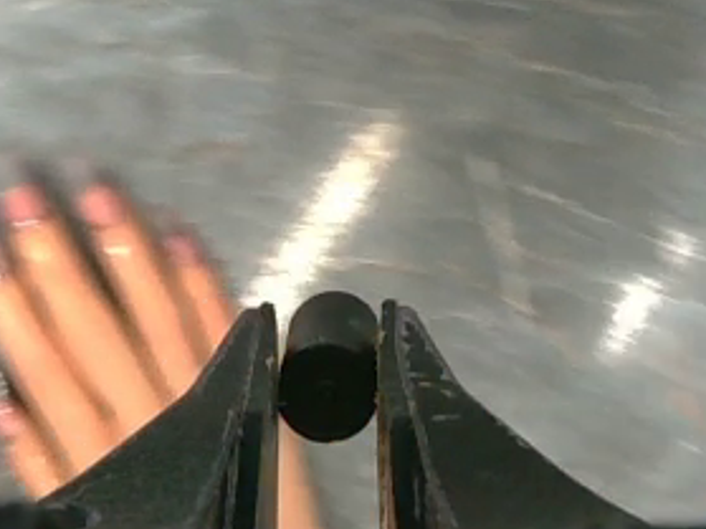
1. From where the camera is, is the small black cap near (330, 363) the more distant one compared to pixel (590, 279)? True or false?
False.
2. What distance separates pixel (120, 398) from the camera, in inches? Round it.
12
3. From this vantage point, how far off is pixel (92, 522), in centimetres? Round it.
8
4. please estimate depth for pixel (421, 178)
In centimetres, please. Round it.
33
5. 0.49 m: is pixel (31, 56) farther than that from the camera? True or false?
False.
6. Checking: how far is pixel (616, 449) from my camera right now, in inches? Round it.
15
